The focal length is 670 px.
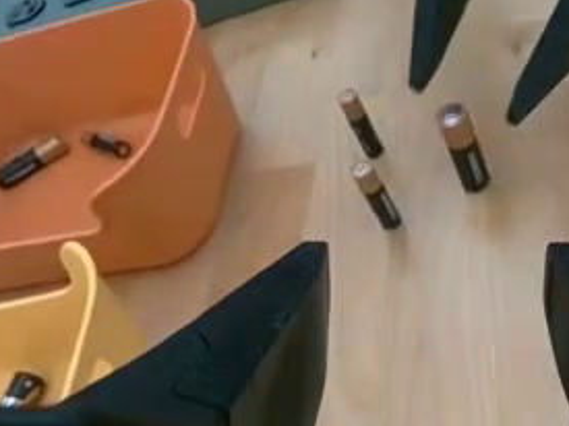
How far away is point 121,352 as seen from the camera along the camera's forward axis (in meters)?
0.288

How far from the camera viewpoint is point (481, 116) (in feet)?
1.095

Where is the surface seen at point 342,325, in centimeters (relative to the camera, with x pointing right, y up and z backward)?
(2.6, -4.9, -29.8)

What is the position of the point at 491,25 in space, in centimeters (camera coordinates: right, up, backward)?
(12.0, 10.9, -37.0)

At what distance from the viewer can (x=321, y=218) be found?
34.0 cm

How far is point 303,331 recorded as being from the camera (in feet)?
0.292

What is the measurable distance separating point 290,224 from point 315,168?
0.036m

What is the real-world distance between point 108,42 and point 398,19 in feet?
0.577

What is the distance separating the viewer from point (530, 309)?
0.263 metres

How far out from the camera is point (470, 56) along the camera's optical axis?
363 mm

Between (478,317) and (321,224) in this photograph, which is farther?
(321,224)

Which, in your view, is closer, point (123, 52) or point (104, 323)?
point (104, 323)

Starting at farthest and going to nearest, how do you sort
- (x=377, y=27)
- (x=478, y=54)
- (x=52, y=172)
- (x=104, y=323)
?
(x=52, y=172)
(x=377, y=27)
(x=478, y=54)
(x=104, y=323)

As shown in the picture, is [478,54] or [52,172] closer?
[478,54]

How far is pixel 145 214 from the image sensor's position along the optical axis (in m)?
0.323

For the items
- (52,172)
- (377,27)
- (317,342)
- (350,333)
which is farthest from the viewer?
(52,172)

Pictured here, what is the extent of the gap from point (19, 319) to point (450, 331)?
19.2cm

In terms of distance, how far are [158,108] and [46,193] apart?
8.7cm

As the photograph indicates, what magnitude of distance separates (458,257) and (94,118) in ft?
0.890

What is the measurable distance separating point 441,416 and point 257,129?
0.209 metres

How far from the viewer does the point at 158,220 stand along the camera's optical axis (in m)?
0.331

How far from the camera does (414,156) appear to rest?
33.8 cm

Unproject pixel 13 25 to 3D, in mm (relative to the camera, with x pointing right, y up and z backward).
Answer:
(-203, 143, -532)
